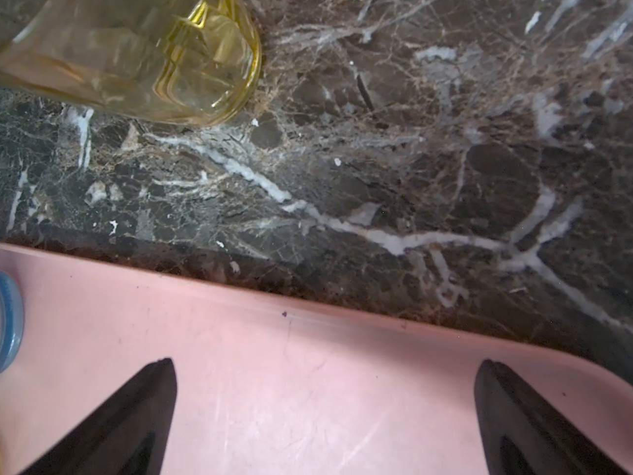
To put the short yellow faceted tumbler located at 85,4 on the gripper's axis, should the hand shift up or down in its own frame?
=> Up
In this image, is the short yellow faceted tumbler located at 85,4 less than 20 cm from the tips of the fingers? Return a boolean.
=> True
